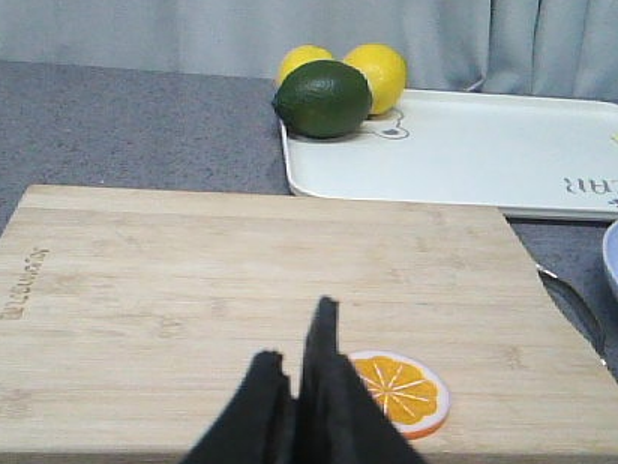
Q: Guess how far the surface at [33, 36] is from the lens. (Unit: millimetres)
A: about 772mm
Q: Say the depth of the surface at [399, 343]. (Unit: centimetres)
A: about 38.2cm
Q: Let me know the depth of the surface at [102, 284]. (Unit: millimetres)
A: about 405mm
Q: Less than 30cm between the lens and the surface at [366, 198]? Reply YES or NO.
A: NO
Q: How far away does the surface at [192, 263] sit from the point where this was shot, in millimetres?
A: about 432mm
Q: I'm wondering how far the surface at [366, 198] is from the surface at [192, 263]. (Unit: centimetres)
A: about 18.1cm
